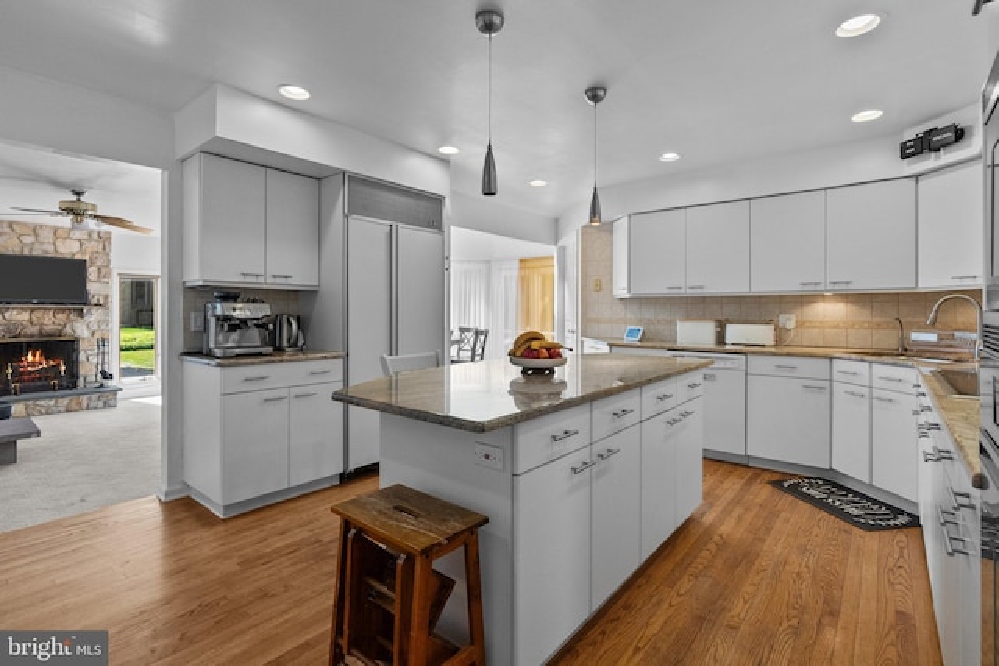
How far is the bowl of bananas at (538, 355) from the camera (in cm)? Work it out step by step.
Edge pixels: (509, 349), (568, 349)
Actual size ≈ 26.6 cm
Size in pixels = 568 − 509 = 59 px
Focal length ≈ 510 px
Distance = focal length × actual size ÷ size in pixels = 510 × 26.6 ÷ 59 = 229.9 cm
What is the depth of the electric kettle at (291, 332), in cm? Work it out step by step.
Edge pixels: (289, 314), (289, 351)
Actual size ≈ 26.0 cm
Size in pixels = 351 − 314 = 37 px
Distance = focal length × actual size ÷ size in pixels = 510 × 26.0 ÷ 37 = 358.4 cm
